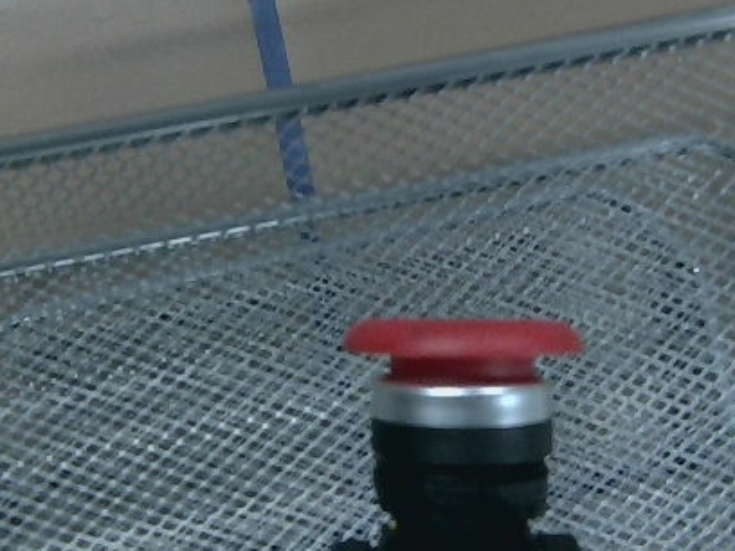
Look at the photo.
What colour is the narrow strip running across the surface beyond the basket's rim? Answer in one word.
Blue

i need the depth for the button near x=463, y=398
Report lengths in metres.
The camera is 0.135m from the button near x=463, y=398.

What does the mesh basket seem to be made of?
Metal wire

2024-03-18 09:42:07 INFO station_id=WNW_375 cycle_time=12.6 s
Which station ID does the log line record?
WNW_375

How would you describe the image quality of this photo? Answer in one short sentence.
The image is slightly blurry and grainy.

